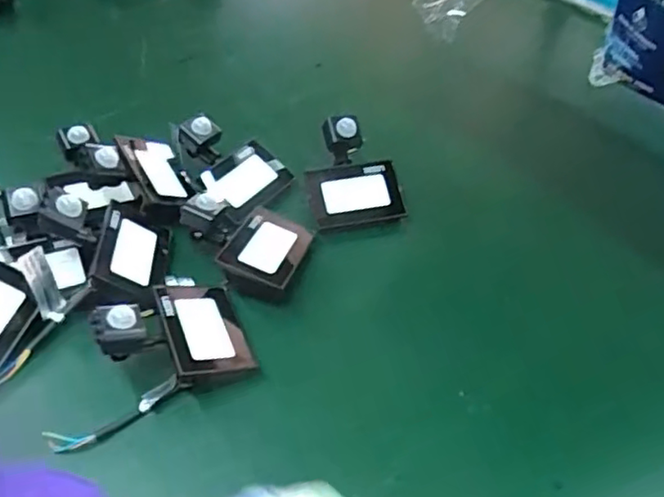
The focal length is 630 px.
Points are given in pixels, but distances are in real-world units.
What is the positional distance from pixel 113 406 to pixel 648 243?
68.2 centimetres

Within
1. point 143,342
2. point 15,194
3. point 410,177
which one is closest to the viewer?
point 143,342

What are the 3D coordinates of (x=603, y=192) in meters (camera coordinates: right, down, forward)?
(0.387, -0.080, 0.895)

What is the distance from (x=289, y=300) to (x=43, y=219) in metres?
0.253

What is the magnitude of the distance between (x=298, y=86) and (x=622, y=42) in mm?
590

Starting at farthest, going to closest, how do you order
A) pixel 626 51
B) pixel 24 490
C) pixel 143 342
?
pixel 143 342, pixel 626 51, pixel 24 490

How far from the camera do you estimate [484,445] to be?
66.7 cm

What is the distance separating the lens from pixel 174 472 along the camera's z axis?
57.1 centimetres

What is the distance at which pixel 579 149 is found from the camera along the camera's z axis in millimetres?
941

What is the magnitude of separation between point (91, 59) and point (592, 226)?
2.997 feet

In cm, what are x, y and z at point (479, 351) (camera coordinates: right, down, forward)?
(16.0, 11.2, 68.1)

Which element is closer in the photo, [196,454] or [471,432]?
[196,454]

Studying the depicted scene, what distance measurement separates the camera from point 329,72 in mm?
979

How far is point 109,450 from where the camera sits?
0.541m

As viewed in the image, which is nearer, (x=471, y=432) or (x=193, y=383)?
(x=193, y=383)

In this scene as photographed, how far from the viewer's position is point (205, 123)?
0.719 meters

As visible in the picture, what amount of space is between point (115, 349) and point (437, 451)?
1.135ft

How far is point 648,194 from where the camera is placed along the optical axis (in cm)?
85.3

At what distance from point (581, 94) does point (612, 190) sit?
0.629 ft

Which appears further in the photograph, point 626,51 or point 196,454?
point 196,454

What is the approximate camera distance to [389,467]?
65.1 centimetres

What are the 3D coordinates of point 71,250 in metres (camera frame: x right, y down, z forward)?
(-0.265, 0.002, 0.639)

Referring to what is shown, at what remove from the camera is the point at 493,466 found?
0.671 metres
